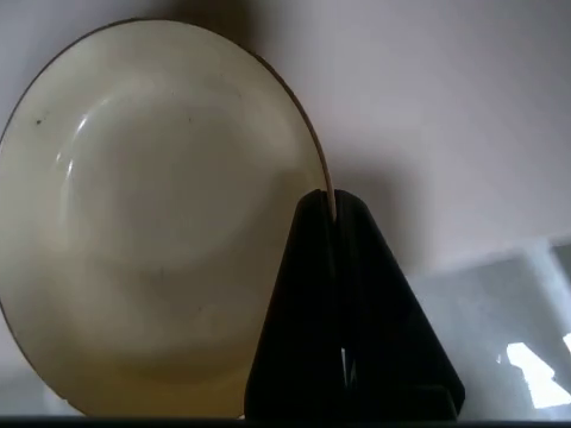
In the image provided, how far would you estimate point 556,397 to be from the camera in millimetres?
494

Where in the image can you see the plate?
(149, 202)

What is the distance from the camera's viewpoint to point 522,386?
0.503 meters

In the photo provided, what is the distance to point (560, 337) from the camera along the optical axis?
1.613ft

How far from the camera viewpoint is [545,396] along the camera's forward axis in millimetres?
497

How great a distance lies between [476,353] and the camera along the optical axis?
20.41 inches

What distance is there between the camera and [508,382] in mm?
507

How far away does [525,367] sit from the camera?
502 mm

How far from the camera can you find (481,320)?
0.516 metres
